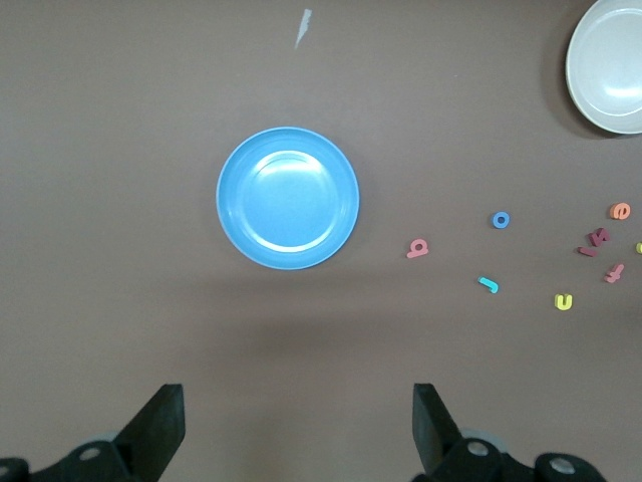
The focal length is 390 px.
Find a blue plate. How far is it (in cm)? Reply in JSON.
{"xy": [288, 188], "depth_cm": 55.7}
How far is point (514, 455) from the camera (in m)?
0.64
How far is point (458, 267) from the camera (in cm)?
58.9
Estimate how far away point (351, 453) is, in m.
0.62
